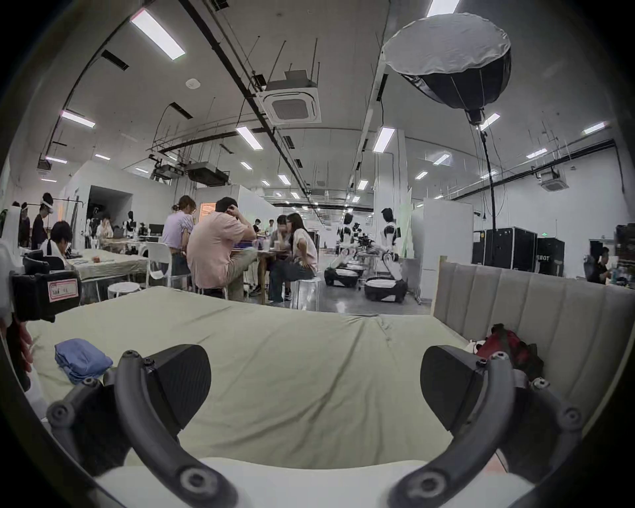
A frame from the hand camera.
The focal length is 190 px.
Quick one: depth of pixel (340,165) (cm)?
798 centimeters.
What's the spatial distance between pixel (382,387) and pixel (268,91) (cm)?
356 centimeters.
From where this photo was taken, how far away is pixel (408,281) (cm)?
339 centimeters.
